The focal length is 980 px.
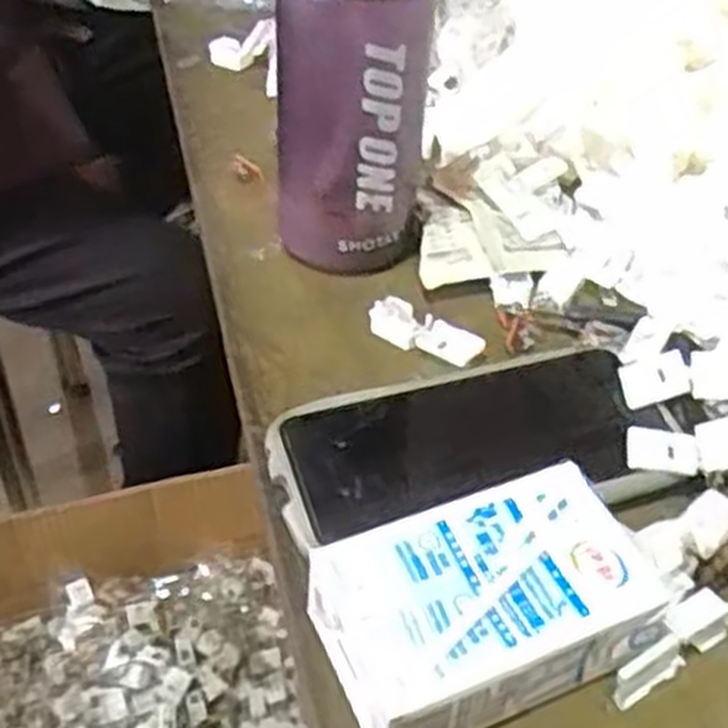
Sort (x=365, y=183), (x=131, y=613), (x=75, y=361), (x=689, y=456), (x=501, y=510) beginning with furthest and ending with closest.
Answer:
(x=75, y=361)
(x=131, y=613)
(x=365, y=183)
(x=689, y=456)
(x=501, y=510)

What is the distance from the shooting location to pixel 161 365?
862mm

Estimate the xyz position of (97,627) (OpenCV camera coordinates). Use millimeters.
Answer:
(-229, 226, 851)

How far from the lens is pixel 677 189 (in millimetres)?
517

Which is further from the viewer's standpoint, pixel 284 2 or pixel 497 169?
pixel 497 169

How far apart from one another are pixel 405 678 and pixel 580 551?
3.11 inches

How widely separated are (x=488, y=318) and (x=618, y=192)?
0.353ft

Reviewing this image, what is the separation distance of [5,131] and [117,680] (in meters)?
0.48

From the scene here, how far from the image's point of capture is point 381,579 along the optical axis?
332 mm

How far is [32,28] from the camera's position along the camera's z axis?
98.4 centimetres

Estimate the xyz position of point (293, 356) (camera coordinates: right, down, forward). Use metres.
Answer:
(-0.034, -0.004, 0.468)

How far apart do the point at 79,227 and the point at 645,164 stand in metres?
0.48

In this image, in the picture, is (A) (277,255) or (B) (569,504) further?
(A) (277,255)

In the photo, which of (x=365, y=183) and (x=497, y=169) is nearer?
(x=365, y=183)

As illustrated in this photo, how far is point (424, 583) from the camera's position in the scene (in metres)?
0.33

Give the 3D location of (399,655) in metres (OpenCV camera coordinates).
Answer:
(0.011, 0.092, 0.314)

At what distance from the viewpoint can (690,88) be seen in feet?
1.81

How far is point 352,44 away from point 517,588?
0.23 meters

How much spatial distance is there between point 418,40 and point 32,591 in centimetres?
70.6

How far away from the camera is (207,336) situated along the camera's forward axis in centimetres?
84.4

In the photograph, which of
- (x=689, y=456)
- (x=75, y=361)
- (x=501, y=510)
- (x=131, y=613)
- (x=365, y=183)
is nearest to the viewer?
(x=501, y=510)

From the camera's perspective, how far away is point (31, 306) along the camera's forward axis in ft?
2.69

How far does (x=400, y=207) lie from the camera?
49.5 cm
